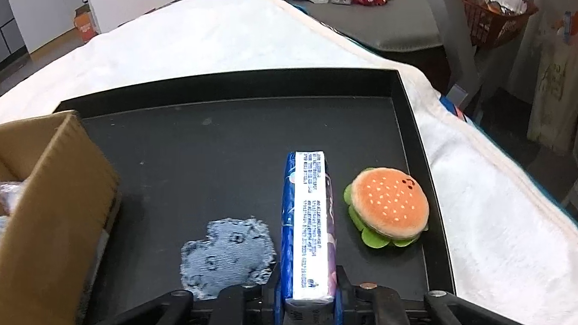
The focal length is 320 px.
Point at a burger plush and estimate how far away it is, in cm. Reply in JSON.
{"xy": [387, 207], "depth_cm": 20.2}
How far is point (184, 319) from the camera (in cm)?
8.0
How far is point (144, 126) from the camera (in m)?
0.310
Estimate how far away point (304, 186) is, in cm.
12.5
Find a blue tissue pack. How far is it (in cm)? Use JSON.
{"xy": [310, 225], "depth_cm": 11.6}
